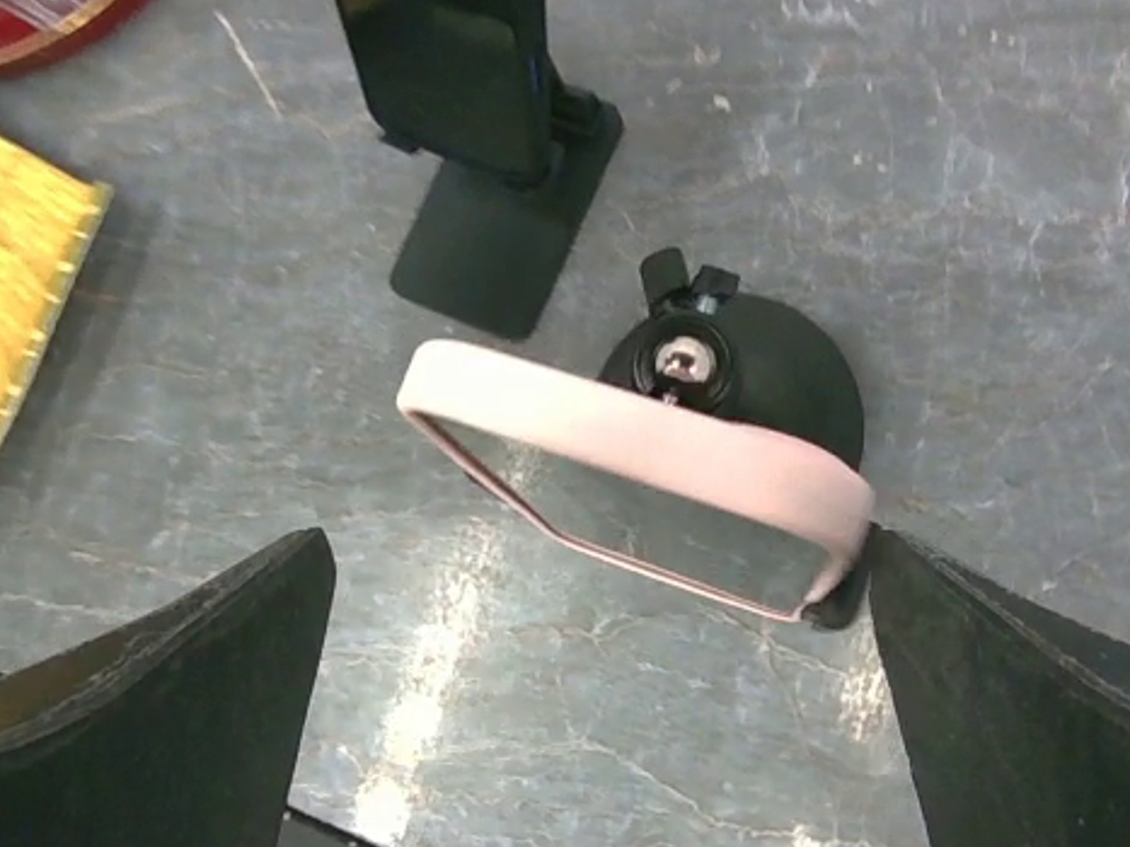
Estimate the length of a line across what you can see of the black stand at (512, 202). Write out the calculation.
Physical span ≈ 6.8 cm
Edges: (441, 171), (576, 231)
Span in pixels = sqrt((576 - 441)^2 + (231 - 171)^2) = 148 px
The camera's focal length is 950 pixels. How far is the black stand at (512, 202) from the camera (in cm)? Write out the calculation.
Depth = focal length * physical span / span in pixels = 950 * 6.8 / 148 = 43.6 cm
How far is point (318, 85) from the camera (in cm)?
44.9
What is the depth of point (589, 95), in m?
0.40
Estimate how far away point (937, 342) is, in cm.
38.5
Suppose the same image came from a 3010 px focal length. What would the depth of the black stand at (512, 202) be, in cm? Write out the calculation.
Depth = focal length * physical span / span in pixels = 3010 * 6.8 / 148 = 138.3 cm
